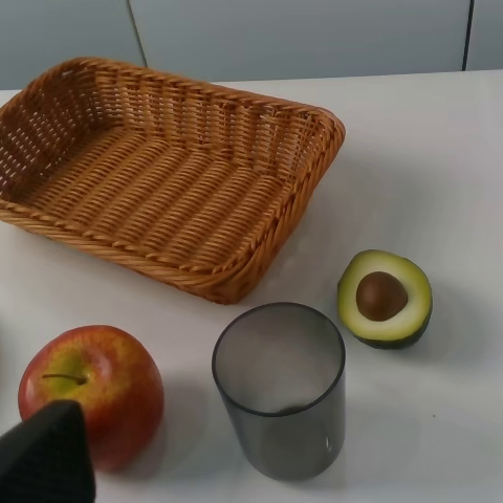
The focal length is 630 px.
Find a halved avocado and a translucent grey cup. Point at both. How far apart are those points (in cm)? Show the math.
Halved avocado: at (386, 298), depth: about 41.5 cm
Translucent grey cup: at (281, 385), depth: about 40.2 cm
Offset in the image plane: about 8.7 cm
Depth offset = 41.5 - 40.2 = 1.3 cm
Distance = sqrt(offset in the image plane^2 + depth offset^2) = sqrt(8.7^2 + 1.3^2) = 8.8 cm
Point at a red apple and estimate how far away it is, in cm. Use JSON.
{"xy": [90, 390], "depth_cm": 35.6}
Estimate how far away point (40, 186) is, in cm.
55.2
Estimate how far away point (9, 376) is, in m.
0.442
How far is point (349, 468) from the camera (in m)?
0.385
